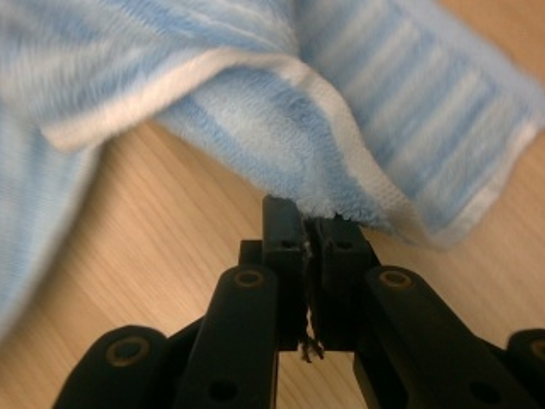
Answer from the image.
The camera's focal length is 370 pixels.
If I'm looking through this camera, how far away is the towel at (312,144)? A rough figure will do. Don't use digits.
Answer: Thirteen centimetres
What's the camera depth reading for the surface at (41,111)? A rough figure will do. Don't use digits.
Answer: Fifteen centimetres
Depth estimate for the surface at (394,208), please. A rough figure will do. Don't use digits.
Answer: Thirteen centimetres
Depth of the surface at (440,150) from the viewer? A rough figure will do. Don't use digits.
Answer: Sixteen centimetres
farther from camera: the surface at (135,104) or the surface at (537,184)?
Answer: The surface at (537,184)
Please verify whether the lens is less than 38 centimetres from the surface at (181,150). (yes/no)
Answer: Yes
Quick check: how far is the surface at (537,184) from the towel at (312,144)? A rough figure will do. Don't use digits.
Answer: Eleven centimetres
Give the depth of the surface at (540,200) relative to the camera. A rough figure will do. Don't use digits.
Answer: Sixteen centimetres
